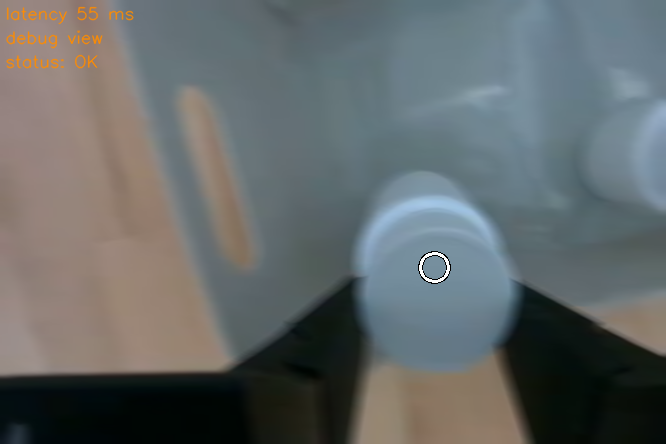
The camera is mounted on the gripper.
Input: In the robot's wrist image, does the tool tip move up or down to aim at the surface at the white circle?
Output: up
